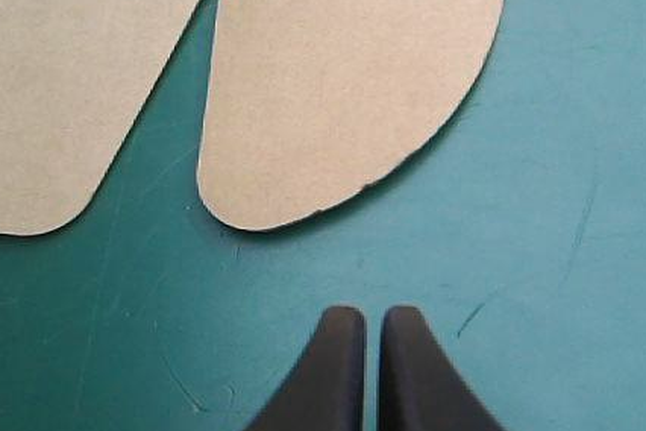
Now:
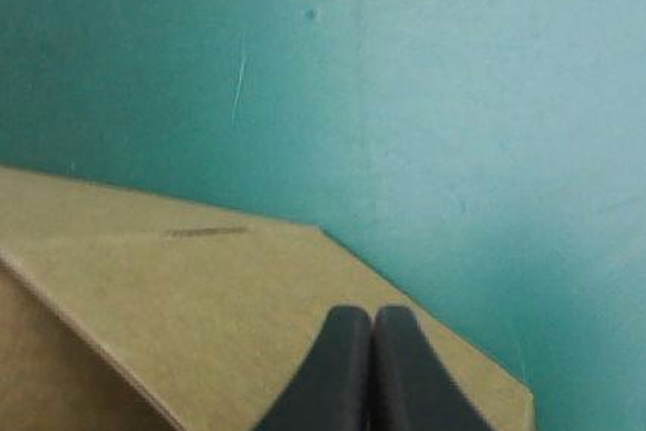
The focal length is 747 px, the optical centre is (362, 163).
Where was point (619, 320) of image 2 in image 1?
out of view
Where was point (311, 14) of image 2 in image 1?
out of view
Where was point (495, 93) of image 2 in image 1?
out of view
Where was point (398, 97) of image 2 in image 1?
out of view
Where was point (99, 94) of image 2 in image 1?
out of view
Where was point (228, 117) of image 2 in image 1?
out of view
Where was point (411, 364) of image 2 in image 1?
on the gripper
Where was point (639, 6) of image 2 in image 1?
out of view
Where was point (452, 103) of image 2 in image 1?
out of view
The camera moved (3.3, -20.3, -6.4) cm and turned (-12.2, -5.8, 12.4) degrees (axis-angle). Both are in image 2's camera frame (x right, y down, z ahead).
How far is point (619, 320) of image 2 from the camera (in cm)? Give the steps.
In image 1: out of view, so can't triangulate
Estimated depth ~ 27.7 cm
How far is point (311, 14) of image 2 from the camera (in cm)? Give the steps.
In image 1: out of view, so can't triangulate
Estimated depth ~ 31.9 cm
